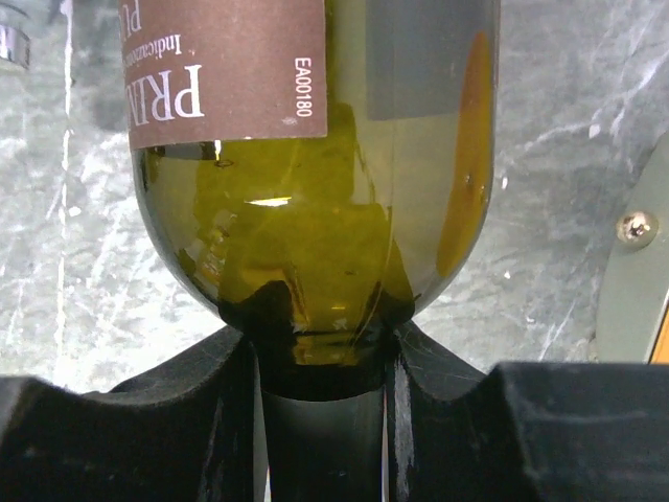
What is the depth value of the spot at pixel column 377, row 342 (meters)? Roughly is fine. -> 0.09 m
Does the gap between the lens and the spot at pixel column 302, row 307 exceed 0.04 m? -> Yes
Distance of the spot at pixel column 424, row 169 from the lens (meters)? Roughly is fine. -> 0.07 m
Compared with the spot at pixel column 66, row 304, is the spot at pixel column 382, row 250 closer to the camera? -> Yes
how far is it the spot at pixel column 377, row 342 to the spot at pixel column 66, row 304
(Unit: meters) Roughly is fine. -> 0.35 m
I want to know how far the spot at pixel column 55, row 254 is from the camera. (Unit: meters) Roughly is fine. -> 0.36 m
